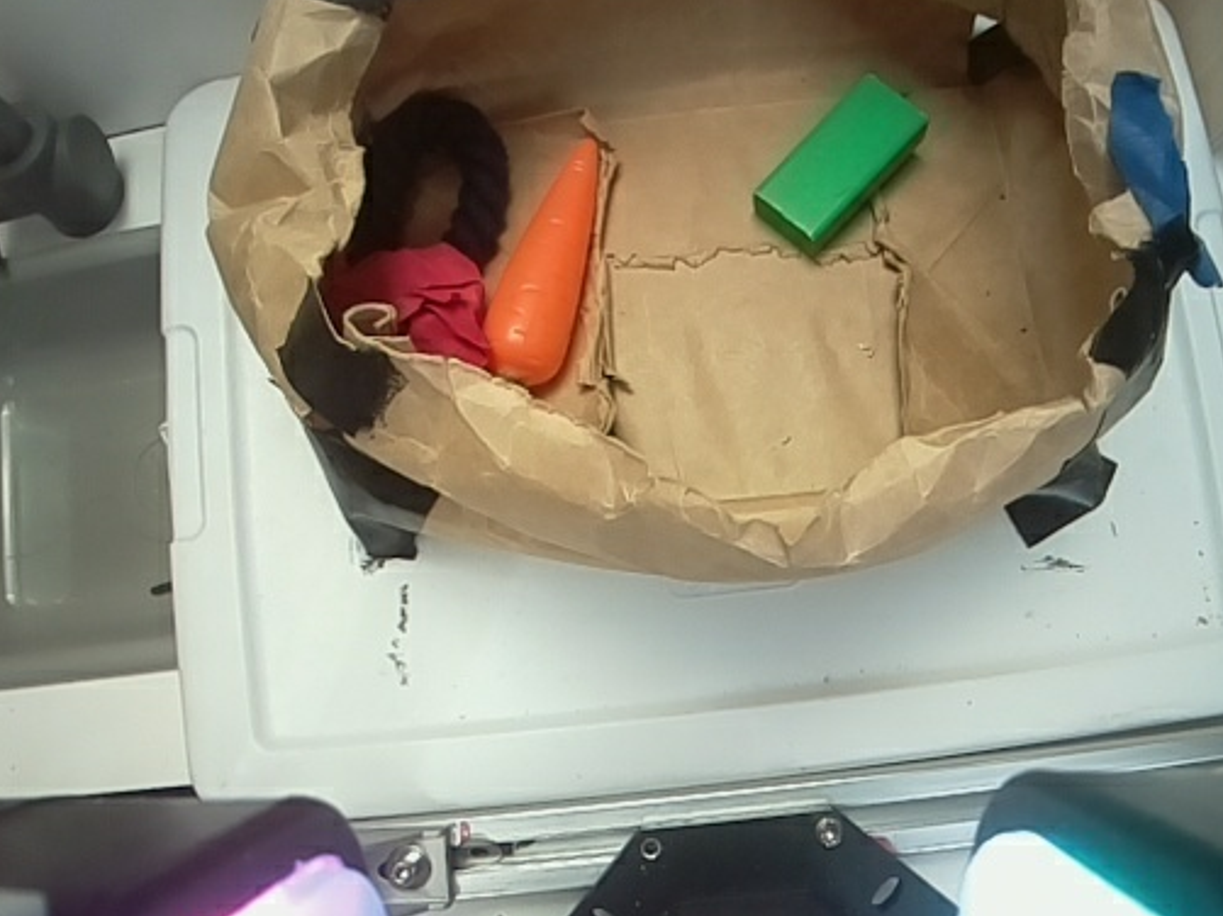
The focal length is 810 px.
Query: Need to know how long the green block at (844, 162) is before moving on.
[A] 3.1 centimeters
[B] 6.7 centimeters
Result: [B] 6.7 centimeters
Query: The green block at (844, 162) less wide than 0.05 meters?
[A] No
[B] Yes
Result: [B] Yes
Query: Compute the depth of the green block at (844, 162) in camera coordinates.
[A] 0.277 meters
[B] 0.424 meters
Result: [A] 0.277 meters
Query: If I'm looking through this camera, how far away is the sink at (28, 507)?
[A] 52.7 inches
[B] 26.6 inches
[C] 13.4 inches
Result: [C] 13.4 inches
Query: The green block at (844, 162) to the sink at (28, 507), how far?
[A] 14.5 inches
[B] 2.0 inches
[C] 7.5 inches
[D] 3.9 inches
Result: [A] 14.5 inches
